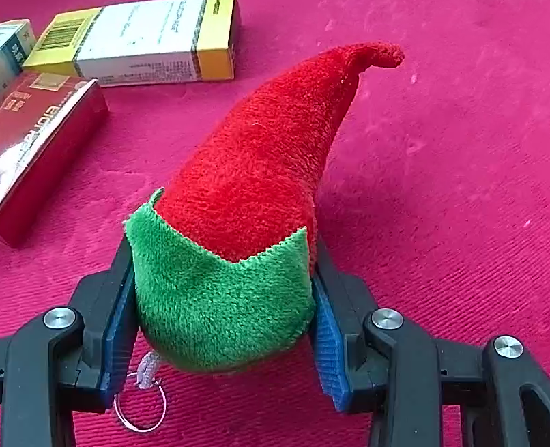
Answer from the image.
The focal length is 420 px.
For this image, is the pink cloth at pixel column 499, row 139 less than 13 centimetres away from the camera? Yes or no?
no

